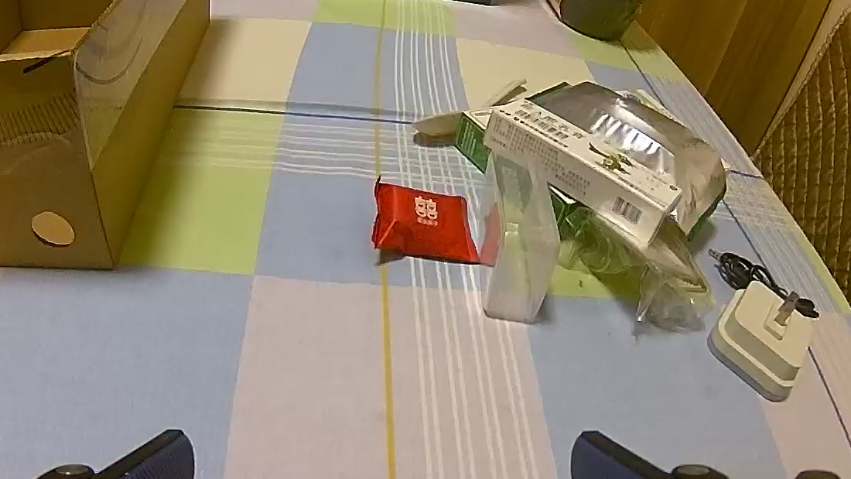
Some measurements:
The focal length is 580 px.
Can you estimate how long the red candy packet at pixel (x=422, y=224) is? About 55 mm.
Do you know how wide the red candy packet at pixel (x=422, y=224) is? About 37 mm.
